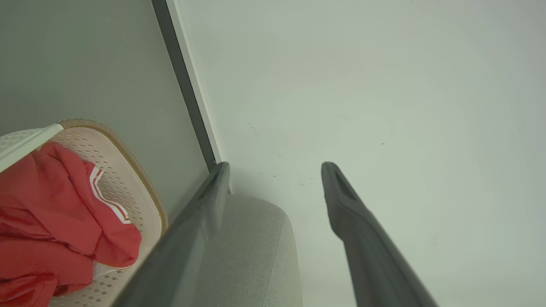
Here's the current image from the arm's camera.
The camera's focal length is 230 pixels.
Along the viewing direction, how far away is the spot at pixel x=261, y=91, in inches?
26in
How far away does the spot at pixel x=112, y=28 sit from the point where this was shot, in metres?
0.49m
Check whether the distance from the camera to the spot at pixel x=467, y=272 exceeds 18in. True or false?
true
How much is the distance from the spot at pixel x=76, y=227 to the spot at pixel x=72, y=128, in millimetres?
146mm
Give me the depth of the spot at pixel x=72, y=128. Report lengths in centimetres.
33cm
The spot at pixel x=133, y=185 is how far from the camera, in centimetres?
42cm
